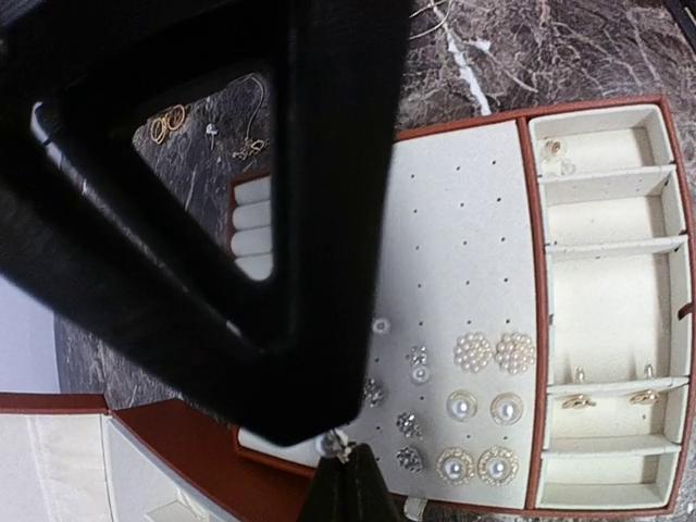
### Please report the distance between the lens and pixel <456, 160>. [centimeters] Round it.
about 13 cm

### Which of these two is further from the camera: pixel <66, 38>, pixel <206, 419>?
pixel <206, 419>

### Tell me the distance from the viewpoint to pixel <358, 479>. [centimeters] Round it.
about 7 cm

### What depth would a depth sensor at the camera report for pixel <119, 133>? [centimeters] Round it.
about 7 cm

### I'm checking: pixel <614, 145> further than 20 cm from the camera? Yes or no?
no

### What's the depth to pixel <618, 481>? [centimeters] Round it.
about 10 cm

